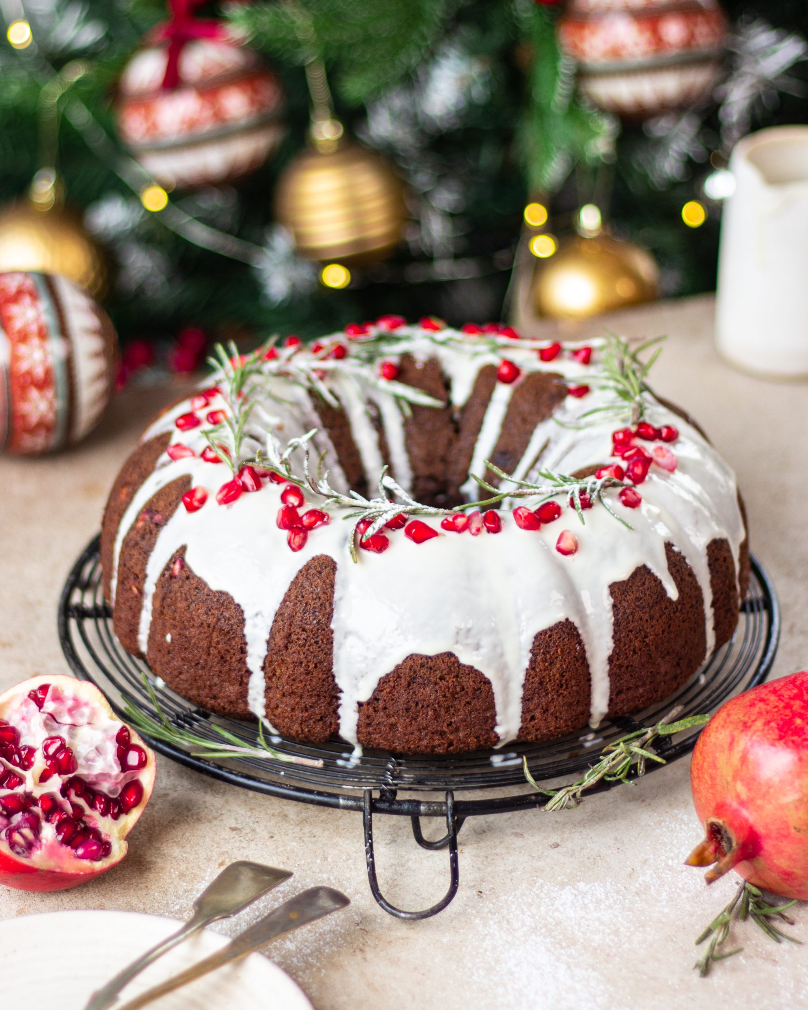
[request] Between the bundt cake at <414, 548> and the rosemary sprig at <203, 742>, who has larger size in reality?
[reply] The bundt cake.
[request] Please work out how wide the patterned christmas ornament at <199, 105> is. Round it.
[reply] 8 centimeters.
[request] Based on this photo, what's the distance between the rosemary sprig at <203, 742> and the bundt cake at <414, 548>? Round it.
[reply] 10 centimeters.
